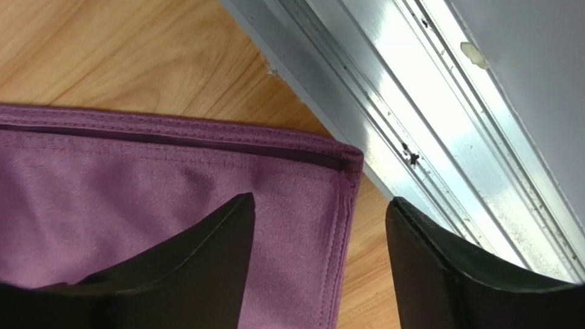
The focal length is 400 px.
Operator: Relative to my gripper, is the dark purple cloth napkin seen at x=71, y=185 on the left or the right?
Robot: Left
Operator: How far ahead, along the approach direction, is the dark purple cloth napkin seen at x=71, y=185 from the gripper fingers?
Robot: Approximately 8 millimeters
